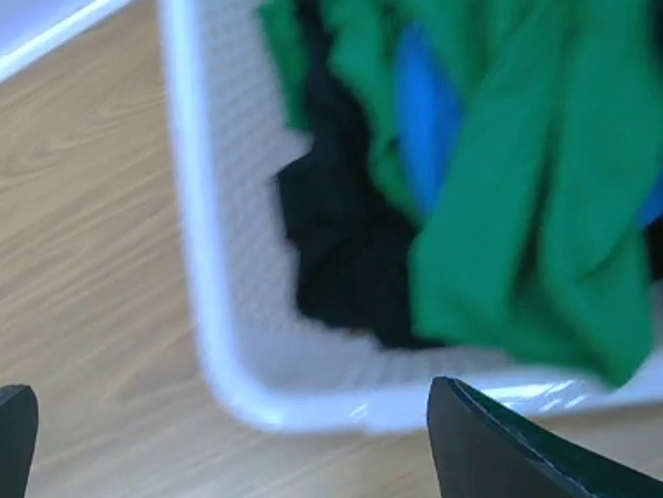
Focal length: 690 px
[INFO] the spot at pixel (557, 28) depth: 258 millimeters
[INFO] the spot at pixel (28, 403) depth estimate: 137 millimeters
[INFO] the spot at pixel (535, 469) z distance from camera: 95 millimeters
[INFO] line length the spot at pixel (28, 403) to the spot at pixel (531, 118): 195 millimeters
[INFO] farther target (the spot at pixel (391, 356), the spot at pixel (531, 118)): the spot at pixel (391, 356)
